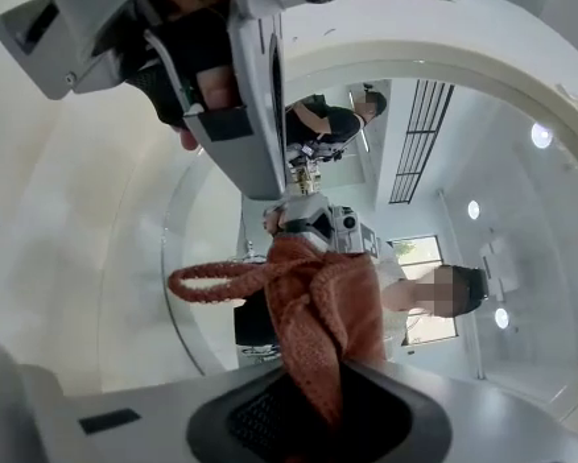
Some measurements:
When the cloth at x=321, y=306 and the surface at x=454, y=166 are compared by camera distance, the farther is the surface at x=454, y=166.
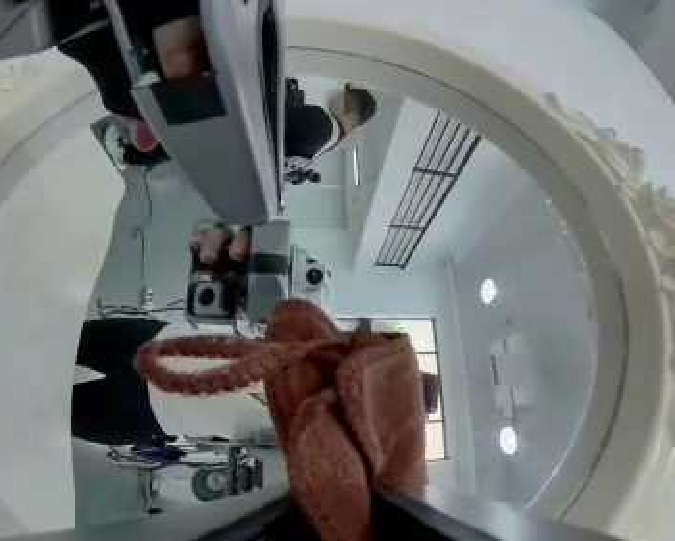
When the surface at x=397, y=447 and the surface at x=149, y=412 are compared by camera distance, the farther is the surface at x=149, y=412.
